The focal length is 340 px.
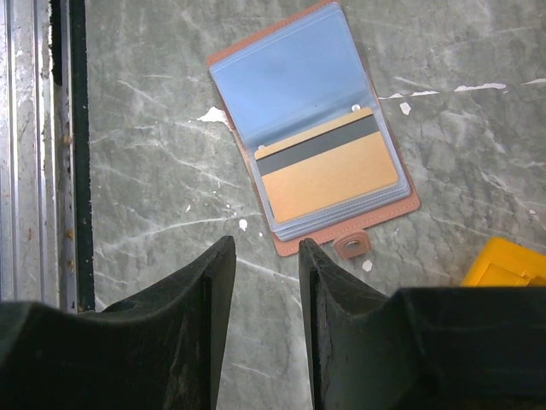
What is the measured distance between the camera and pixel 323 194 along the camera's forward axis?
0.225 metres

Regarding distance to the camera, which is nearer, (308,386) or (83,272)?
(308,386)

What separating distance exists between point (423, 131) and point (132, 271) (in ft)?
0.806

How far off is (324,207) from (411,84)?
0.105 meters

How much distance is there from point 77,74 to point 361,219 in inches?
10.65

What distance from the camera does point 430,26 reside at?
0.228 metres

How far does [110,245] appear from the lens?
0.908 ft

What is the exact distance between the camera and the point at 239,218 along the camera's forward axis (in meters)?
0.254

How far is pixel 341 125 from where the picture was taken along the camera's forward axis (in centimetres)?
22.6

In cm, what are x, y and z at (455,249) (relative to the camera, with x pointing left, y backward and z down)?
(-11.8, -22.3, 3.2)

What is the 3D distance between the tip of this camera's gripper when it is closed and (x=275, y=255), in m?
0.101

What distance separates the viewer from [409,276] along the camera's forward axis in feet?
0.751

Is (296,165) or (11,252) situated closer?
(296,165)

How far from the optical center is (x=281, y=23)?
249mm

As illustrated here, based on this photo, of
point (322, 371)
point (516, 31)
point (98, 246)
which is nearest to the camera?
point (322, 371)

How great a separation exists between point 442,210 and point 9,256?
0.361 meters

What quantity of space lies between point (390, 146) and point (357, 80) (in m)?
0.051

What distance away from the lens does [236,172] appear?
0.255 m

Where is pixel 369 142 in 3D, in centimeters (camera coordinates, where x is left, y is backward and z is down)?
(-6.0, -22.1, -4.0)

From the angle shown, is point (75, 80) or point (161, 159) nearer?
point (161, 159)

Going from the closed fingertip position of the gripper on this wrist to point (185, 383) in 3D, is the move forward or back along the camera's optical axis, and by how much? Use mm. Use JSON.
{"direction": "back", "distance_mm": 74}

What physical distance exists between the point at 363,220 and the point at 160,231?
0.516 ft

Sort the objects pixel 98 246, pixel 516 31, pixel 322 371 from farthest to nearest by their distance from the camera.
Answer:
pixel 98 246, pixel 516 31, pixel 322 371

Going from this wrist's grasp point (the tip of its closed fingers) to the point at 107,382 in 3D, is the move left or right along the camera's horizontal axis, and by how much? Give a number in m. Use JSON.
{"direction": "left", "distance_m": 0.022}

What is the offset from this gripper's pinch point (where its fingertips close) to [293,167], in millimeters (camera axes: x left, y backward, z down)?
(-13, -81, -41)

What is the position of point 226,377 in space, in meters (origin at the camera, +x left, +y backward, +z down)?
(0.040, -0.255, 0.133)

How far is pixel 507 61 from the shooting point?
0.218m
